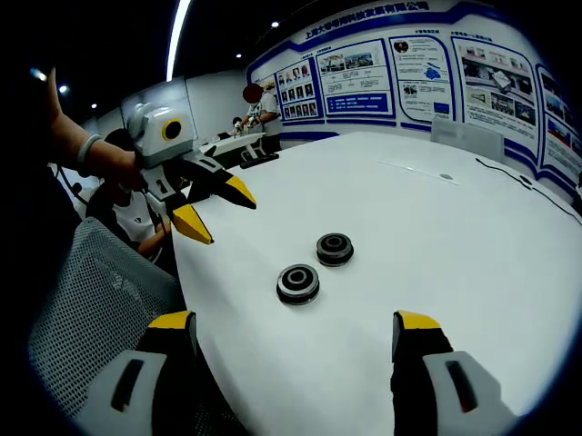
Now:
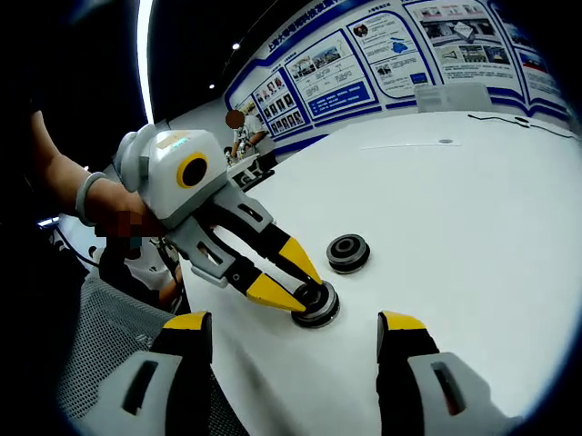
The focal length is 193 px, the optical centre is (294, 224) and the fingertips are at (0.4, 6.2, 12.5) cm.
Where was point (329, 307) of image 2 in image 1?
[310, 290]
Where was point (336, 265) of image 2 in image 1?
[322, 256]
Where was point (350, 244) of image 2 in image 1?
[339, 242]
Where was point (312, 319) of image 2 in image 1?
[294, 295]
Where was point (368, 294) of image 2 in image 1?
[346, 287]
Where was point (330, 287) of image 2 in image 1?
[315, 273]
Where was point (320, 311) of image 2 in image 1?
[302, 291]
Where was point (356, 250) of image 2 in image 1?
[342, 248]
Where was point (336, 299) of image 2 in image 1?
[317, 284]
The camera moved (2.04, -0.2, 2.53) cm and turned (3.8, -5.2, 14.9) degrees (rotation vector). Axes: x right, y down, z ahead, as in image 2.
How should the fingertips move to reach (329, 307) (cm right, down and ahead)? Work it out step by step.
Same point in image 1: (310, 290)
Lens distortion: small
Without the rotation = (310, 290) rotated by (-3.8, 5.2, -14.9) degrees = (347, 297)
Disparity in x = 347 - 329 = 18 px
Pixels from centre = 347 - 294 = 53 px
Depth = (focal length · move right - pixels from centre · move ahead) / disparity = (193 · 2.04 - 53 · 2.53) / 18 = (393.72 - 134.09) / 18 = 259.63 / 18 = 14.4 cm
Right of the camera ≈ 2.9 cm
Down from the camera ≈ 6.7 cm
Offset = (right, down, depth) - fingertips = (2.9, 6.7, 14.4) - (0.4, 6.2, 12.5) = (2.5, 0.5, 1.9) cm
Between the fingers? no
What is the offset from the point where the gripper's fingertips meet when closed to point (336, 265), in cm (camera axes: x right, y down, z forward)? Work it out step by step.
Same point in image 1: (322, 256)
Lens distortion: small
Without the rotation = (322, 256) rotated by (-3.8, 5.2, -14.9) degrees = (350, 259)
Disparity in x = 350 - 336 = 14 px
Pixels from centre = 350 - 294 = 56 px
Depth = (focal length · move right - pixels from centre · move ahead) / disparity = (193 · 2.04 - 56 · 2.53) / 14 = (393.72 - 141.68) / 14 = 252.04 / 14 = 18.0 cm
Right of the camera ≈ 4.0 cm
Down from the camera ≈ 4.0 cm
Offset = (right, down, depth) - fingertips = (4.0, 4.0, 18.0) - (0.4, 6.2, 12.5) = (3.6, -2.2, 5.5) cm
Between the fingers? no
